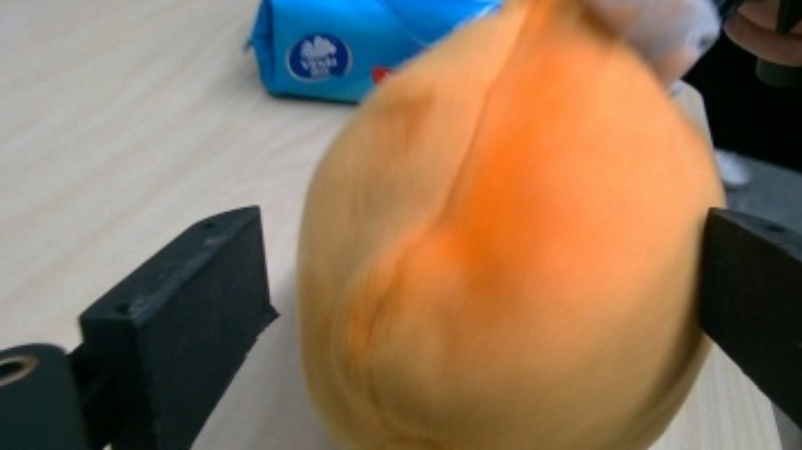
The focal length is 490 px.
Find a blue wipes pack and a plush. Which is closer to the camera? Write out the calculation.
Blue wipes pack: at (362, 3), depth: about 27.1 cm
Plush: at (517, 188), depth: about 9.0 cm
Depths: 9.0 < 27.1
Closer: plush
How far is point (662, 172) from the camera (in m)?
0.087
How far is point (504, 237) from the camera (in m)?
0.088
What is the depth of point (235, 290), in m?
0.083
